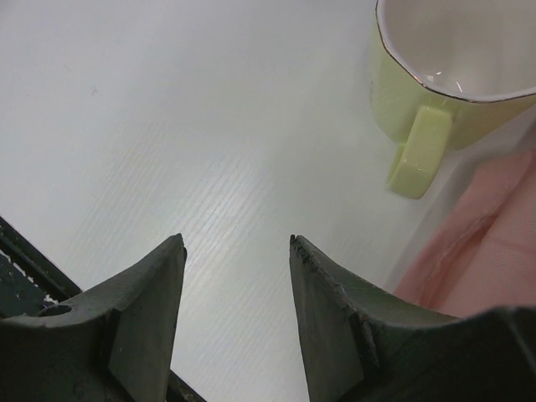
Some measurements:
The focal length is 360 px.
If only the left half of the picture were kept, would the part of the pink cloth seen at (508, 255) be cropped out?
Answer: Yes
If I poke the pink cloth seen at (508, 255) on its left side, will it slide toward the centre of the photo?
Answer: No
